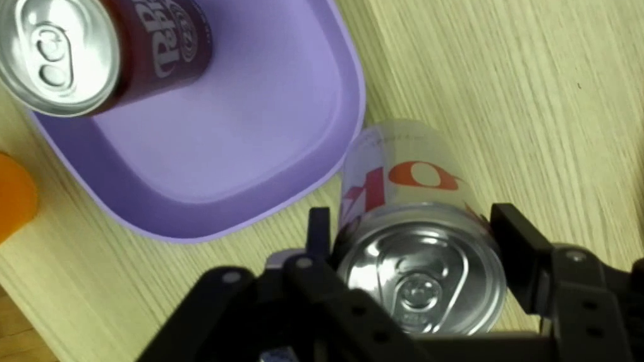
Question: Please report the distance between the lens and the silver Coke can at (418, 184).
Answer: About 16.1 centimeters

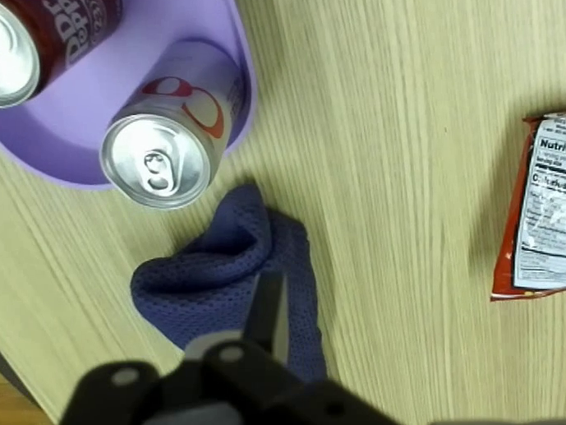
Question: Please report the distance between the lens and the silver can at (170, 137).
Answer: About 29.6 centimeters

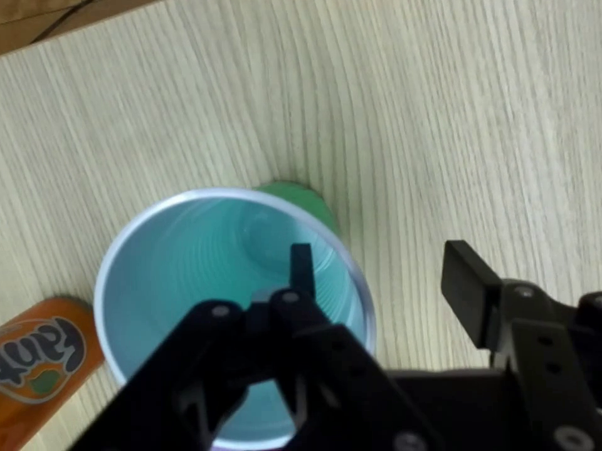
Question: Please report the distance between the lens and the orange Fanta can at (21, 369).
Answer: About 22.8 centimeters

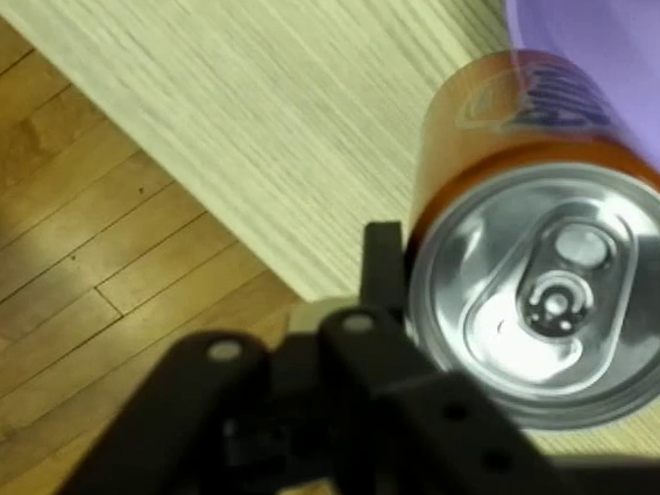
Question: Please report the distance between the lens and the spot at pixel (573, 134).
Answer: About 15.6 centimeters

